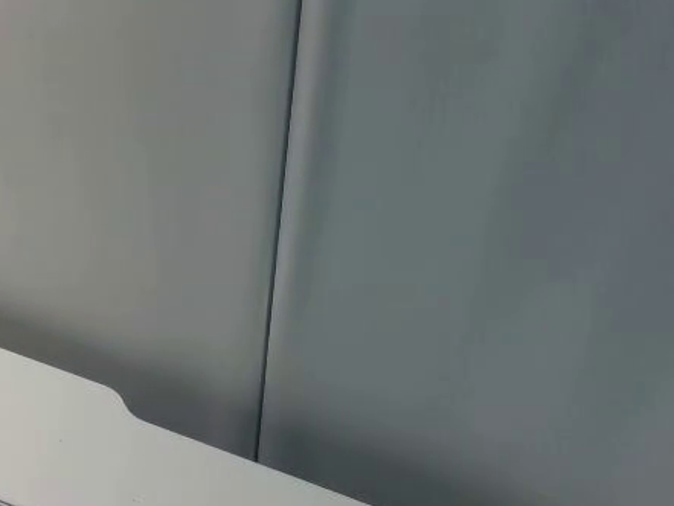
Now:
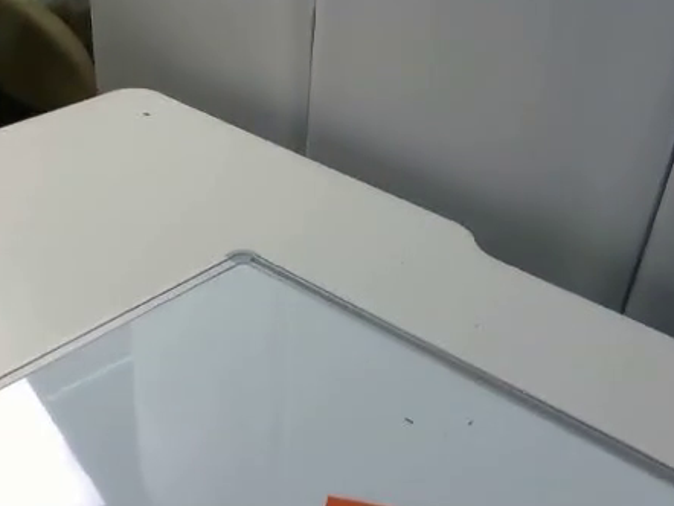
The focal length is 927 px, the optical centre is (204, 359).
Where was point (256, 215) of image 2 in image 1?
out of view
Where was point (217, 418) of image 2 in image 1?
out of view
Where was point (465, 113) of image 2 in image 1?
[96, 288]
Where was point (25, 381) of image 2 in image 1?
out of view
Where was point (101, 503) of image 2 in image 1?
out of view
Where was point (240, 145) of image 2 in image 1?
out of view
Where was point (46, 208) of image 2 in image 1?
out of view
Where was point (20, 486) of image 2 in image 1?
out of view
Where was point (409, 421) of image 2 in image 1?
out of view
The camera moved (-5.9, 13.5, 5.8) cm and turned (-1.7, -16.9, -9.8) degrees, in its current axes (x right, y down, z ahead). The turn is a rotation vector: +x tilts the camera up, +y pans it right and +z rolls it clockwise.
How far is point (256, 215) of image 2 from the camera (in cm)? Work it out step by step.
Same point in image 1: out of view, so can't triangulate
Depth by eye ~ 88.8 cm
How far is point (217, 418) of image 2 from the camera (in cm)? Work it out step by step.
Same point in image 1: out of view, so can't triangulate
Depth by eye ~ 64.4 cm
